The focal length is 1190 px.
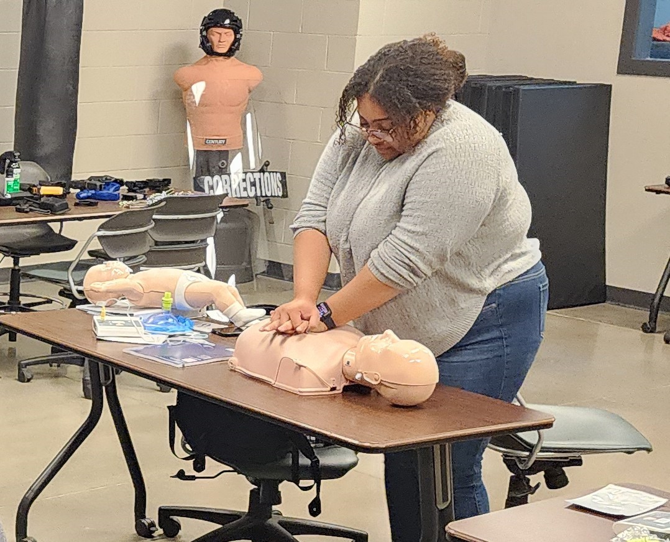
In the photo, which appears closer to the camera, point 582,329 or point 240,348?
point 240,348

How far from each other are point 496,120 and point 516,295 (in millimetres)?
4291

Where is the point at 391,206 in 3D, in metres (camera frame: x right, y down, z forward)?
(0.12, -0.14, 2.55)

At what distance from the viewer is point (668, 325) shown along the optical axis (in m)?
6.69

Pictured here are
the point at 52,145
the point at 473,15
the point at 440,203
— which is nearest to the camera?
the point at 440,203

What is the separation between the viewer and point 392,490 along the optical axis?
275 centimetres

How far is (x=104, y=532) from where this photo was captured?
11.5ft

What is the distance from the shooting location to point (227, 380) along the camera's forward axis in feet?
8.33

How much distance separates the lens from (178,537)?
136 inches

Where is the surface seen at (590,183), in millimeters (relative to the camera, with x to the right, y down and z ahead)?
(1532, -521, 7152)

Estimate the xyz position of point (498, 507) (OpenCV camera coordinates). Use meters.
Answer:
(0.53, 0.77, 3.87)

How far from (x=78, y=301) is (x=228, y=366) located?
97.4 inches

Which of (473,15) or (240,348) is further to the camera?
(473,15)

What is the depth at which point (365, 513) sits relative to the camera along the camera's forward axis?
3.77 metres

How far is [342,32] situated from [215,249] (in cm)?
149

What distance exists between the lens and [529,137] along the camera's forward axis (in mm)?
6828

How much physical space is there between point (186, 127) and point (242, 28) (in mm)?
811

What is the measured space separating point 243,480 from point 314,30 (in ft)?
12.7

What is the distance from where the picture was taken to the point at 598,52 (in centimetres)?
726

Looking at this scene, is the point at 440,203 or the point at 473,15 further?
the point at 473,15

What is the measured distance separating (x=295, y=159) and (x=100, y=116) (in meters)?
1.22

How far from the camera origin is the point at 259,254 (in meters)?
7.62

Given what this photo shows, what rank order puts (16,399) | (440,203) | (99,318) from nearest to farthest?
(440,203), (99,318), (16,399)
